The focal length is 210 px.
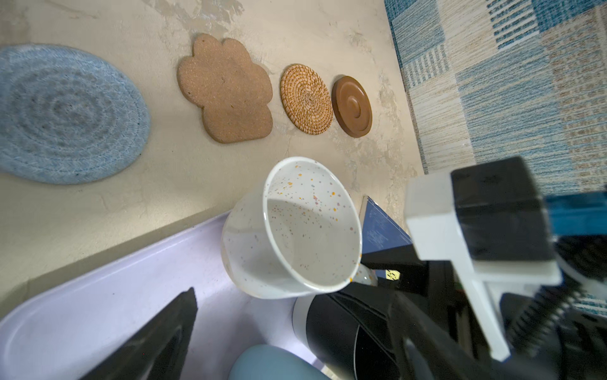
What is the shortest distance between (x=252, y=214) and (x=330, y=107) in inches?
11.36

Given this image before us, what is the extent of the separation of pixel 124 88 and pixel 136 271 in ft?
0.500

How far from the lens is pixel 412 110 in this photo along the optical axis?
631mm

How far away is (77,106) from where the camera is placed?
6.77 inches

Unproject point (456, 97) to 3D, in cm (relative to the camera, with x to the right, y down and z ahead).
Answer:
(42.6, -20.7, 54.6)

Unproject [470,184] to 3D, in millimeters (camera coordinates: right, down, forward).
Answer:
(77, 0, 91)

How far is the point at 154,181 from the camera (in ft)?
0.663

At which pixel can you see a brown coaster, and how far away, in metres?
(351, 107), 0.401 metres

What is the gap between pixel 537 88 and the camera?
0.441 meters

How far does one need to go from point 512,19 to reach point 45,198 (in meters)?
0.793

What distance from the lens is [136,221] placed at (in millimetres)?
190

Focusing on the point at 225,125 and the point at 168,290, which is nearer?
the point at 168,290

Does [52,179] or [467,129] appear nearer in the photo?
[52,179]

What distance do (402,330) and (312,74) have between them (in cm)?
34.9

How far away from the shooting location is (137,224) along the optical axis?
7.47 inches

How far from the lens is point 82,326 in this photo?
15.9 cm

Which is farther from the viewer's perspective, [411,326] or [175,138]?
[175,138]

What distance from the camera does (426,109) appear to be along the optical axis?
602 millimetres

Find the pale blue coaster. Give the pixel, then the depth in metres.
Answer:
(65, 115), 0.167 metres
